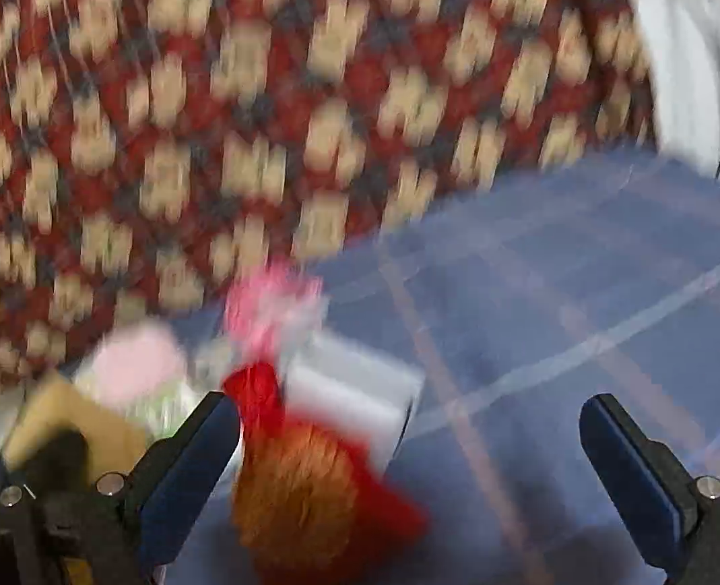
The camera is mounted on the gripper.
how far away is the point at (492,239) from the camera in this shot It's 0.365 metres away.
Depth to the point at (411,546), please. It's about 0.154 metres away.
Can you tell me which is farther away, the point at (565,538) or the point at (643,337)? The point at (643,337).
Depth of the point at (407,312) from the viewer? Depth: 0.317 metres.
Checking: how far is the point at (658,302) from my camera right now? The depth is 0.210 metres.
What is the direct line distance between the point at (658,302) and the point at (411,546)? Estimated: 0.202 metres.
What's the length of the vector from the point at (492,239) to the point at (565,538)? ~0.282 metres
